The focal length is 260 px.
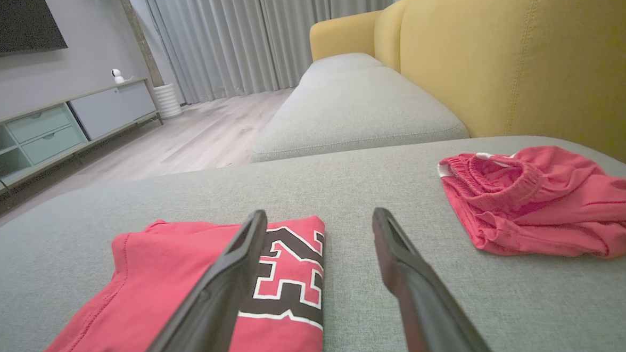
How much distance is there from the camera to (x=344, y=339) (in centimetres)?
17.3

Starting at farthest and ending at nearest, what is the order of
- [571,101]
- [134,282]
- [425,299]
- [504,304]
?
[571,101]
[134,282]
[504,304]
[425,299]

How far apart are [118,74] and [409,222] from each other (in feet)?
10.82

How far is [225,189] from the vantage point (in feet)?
1.27

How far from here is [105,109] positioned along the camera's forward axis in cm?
226.1

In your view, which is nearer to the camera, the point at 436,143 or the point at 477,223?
the point at 477,223

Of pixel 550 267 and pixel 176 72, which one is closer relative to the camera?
pixel 550 267

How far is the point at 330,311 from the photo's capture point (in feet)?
0.63

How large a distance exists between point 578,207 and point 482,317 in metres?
0.12

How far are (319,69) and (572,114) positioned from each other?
1543 mm

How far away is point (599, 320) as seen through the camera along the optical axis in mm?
154

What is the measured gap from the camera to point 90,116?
212.4cm

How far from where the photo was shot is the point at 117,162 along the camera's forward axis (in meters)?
2.02

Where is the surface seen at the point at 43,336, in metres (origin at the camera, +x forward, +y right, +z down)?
(0.214, -0.243, 0.144)

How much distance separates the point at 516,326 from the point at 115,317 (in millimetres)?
292

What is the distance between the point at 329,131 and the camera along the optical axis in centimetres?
65.4

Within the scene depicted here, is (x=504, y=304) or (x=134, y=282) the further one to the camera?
(x=134, y=282)

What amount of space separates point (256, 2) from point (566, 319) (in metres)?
3.97

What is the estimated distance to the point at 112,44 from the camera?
278.7cm

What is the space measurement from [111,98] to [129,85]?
0.944 feet

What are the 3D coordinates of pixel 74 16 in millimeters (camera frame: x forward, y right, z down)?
(2393, -2173, -1454)

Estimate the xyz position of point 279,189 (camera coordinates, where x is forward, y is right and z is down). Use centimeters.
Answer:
(35.8, -4.6, 1.9)

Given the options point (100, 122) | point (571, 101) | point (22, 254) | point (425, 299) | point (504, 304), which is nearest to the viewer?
point (425, 299)
